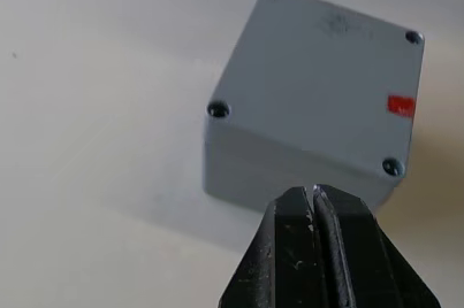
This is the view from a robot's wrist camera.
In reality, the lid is 6.9cm wide.
